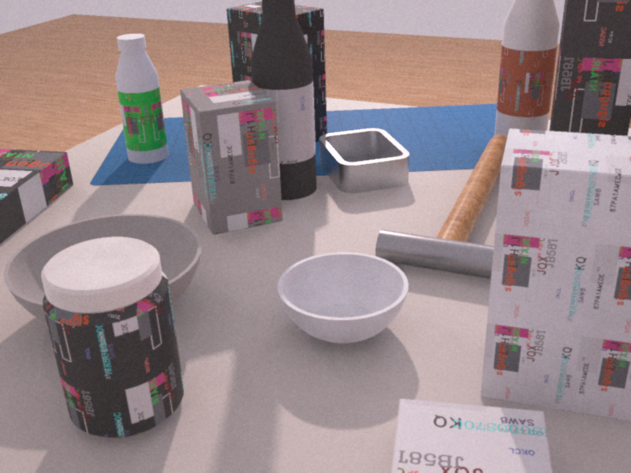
> Need to know the nearer one: the box near column 233, row 155 or the tray near column 362, row 151.
Options: the tray | the box
the box
> Looking at this photo, would you say the hammer near column 454, row 229 is nearer to the camera than the point at column 375, row 110?
Options: Yes | No
Yes
> quick q: the jar near column 113, row 336 farther from cam than the point at column 191, row 158?
Options: No | Yes
No
> How far off is the point at column 238, row 216 from whoever took this picture?
Options: 16 cm | 8 cm | 68 cm | 33 cm
68 cm
> In the actual world, the tray near column 362, row 151 is how far from the point at column 395, row 312?
Options: 20 cm | 37 cm | 6 cm | 10 cm
37 cm
